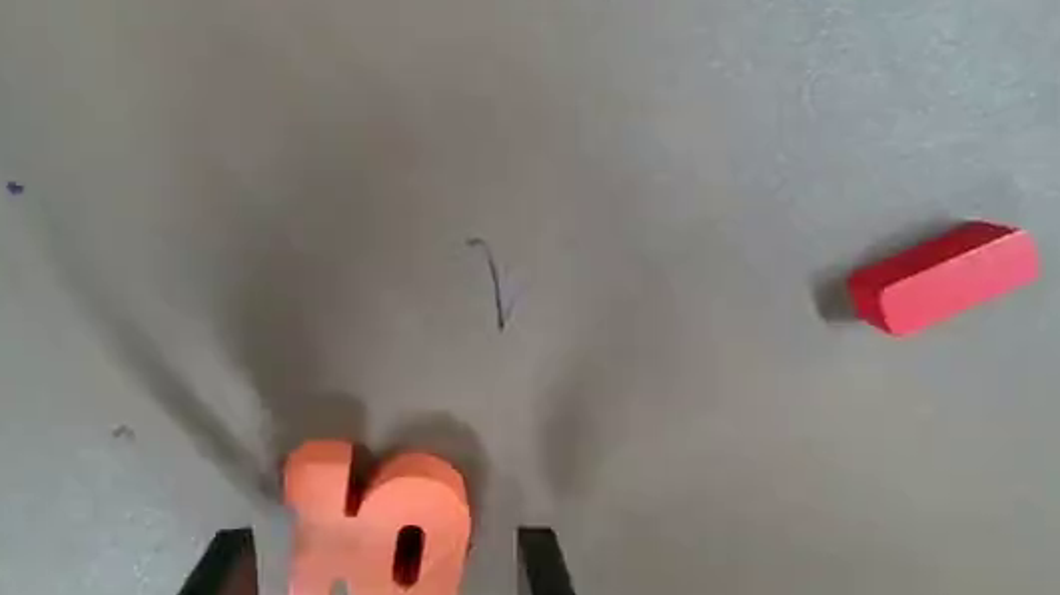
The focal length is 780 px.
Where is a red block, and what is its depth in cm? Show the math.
Position in the image: (907, 292)
Endpoints: (930, 243), (959, 310)
Span in pixels = sqrt((959 - 930)^2 + (310 - 243)^2) = 73 px
Real span ≈ 1.5 cm
Depth = focal length * real span / span in pixels = 780 * 1.5 / 73 = 16.0 cm
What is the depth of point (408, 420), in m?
0.168
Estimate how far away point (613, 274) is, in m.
0.162
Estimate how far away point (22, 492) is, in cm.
16.8
